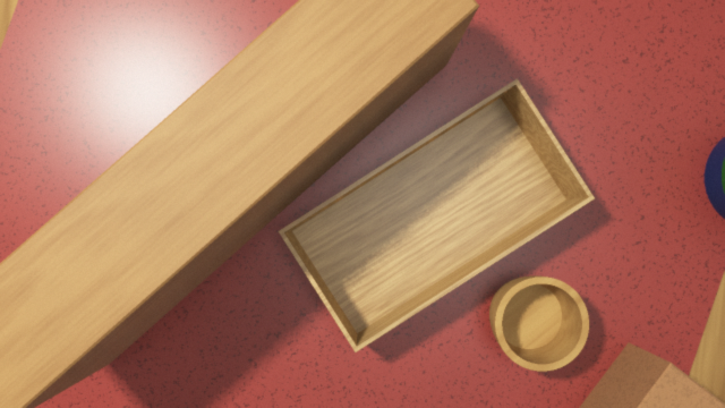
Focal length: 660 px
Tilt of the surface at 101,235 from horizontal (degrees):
0
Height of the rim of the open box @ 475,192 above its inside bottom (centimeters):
3
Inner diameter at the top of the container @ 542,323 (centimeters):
3
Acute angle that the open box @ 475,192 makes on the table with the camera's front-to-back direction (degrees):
58
